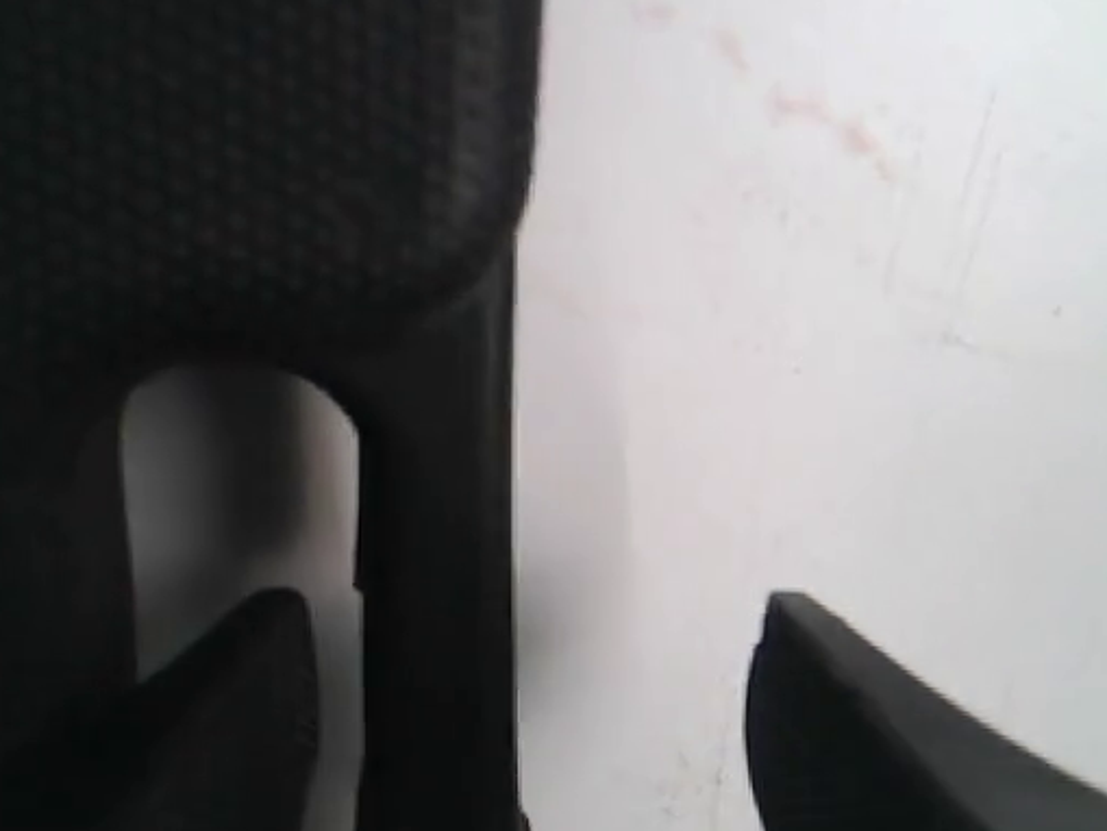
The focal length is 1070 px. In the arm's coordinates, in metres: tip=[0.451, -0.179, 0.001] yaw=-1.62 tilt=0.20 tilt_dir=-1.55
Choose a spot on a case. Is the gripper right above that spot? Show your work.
Case: pixel (179, 175)
Going straight down, the gripper lands at: (488, 588)
Offset right in the picture ≈ -0.029 m
Offset up in the picture ≈ 0.062 m
Picture right, in the arm's axes = (cos(yaw), sin(yaw)) = (cos(-1.62), sin(-1.62)) = (-0.049, -0.999)
Picture up, in the arm's axes = (-sin(yaw), cos(yaw)) = (0.999, -0.049)
Move = offset right × picture right + offset up × picture up = -0.029 × (-0.049, -0.999) + 0.062 × (0.999, -0.049) = (0.063, 0.026) m
New position = tip + move = (0.451, -0.179) + (0.063, 0.026) = (0.514, -0.153) m
Distance to move = √(0.063² + 0.026²) = 0.068 m
Lined up (within 0.02 m)? 0.068 ≥ 0.02, so no
